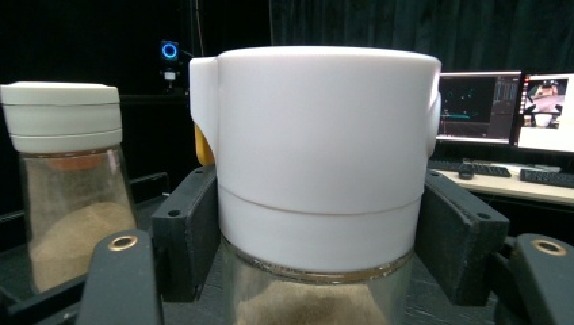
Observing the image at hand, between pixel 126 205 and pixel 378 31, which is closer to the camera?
pixel 126 205

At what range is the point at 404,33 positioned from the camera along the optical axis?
2.152 meters

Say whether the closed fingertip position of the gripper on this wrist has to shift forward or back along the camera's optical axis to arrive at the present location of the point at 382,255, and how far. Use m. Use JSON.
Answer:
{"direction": "back", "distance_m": 0.041}

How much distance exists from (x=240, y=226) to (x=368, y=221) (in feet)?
0.102

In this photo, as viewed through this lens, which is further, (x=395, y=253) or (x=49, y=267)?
(x=49, y=267)

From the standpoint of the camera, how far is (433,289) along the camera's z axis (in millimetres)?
196

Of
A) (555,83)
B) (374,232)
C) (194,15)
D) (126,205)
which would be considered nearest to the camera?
(374,232)

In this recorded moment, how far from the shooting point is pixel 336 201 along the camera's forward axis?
64mm

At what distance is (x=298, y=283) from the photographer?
0.229ft

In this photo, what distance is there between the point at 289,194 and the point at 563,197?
1641mm

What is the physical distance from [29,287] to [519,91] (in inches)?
85.32

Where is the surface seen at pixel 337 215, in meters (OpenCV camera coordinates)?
(0.011, 0.012, 0.065)

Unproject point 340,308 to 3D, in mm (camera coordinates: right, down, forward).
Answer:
(13, 35, 71)

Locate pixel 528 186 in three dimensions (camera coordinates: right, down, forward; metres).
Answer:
(1.138, 0.113, 1.372)

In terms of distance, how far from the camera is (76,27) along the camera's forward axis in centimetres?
89.6

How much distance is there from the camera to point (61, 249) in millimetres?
156

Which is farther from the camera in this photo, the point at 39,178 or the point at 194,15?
the point at 194,15

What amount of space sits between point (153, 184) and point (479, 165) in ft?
6.127

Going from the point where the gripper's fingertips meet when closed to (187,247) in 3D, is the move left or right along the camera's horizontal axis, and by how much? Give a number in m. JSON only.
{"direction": "left", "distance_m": 0.032}

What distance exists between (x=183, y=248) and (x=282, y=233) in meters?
0.024

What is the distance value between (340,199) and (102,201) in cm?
15.0

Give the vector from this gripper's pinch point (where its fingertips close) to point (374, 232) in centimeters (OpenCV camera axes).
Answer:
(1.1, 1.0, -4.4)

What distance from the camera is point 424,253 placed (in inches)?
3.39

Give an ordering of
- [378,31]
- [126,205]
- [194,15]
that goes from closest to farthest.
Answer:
[126,205], [194,15], [378,31]

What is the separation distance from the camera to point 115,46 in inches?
39.49

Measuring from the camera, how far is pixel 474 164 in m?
1.727

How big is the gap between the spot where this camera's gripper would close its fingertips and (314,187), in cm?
4.9
